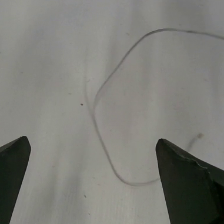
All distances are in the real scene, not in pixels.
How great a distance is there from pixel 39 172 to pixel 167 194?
172mm

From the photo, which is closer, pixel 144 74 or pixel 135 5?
pixel 144 74

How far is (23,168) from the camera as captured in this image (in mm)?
137

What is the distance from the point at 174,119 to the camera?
13.53 inches

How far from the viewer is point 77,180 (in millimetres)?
268

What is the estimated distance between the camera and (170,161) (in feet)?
0.41

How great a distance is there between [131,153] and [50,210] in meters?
0.12

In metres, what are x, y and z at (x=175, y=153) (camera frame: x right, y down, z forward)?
(0.032, 0.021, 0.118)

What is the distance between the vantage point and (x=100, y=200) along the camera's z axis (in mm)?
269

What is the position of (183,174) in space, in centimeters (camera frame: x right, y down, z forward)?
(3.3, 2.9, 10.6)

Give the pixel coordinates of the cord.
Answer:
(95, 124)

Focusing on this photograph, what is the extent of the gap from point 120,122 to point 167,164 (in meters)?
0.18

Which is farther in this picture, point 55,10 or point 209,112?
point 209,112

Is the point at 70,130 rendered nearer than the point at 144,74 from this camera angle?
Yes

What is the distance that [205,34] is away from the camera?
0.43m

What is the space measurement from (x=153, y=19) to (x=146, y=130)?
20.0 centimetres

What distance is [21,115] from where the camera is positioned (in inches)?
10.65

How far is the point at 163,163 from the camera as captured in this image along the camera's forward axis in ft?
0.46
